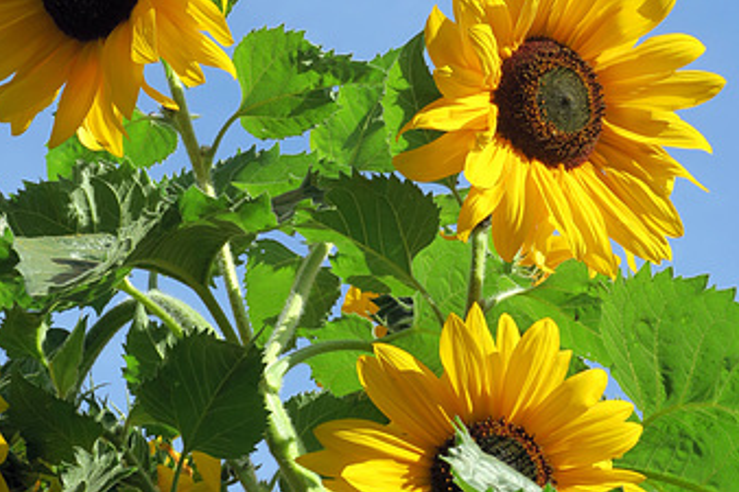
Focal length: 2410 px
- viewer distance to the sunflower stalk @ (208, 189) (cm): 109.6
